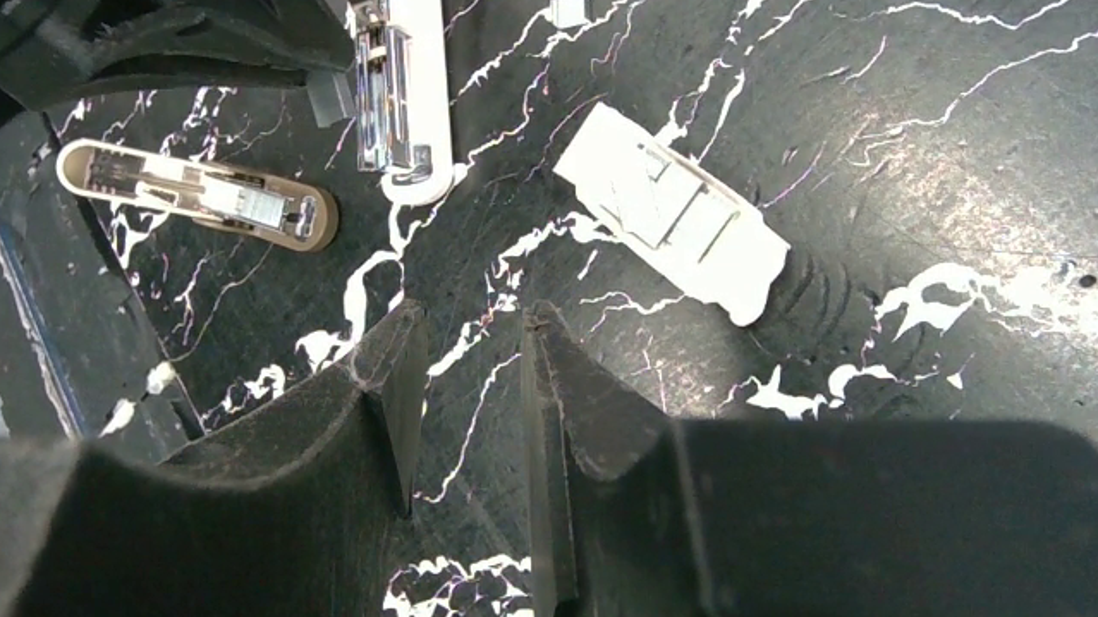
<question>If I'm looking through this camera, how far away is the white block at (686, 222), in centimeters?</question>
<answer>~23.3 cm</answer>
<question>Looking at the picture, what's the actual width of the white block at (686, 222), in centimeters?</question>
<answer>~3.3 cm</answer>
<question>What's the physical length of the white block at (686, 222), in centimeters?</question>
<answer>~7.8 cm</answer>
